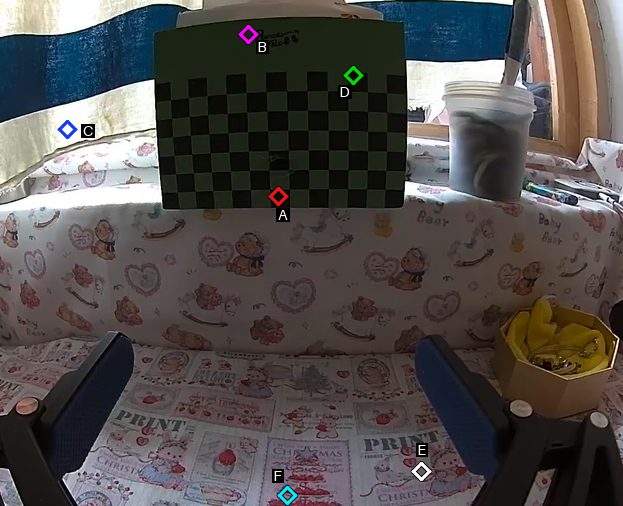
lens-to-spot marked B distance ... 17.9 cm
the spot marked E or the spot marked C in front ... the spot marked E
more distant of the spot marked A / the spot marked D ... the spot marked A
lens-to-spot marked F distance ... 15.6 cm
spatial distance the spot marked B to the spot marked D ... 7.4 cm
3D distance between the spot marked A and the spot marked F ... 19.2 cm
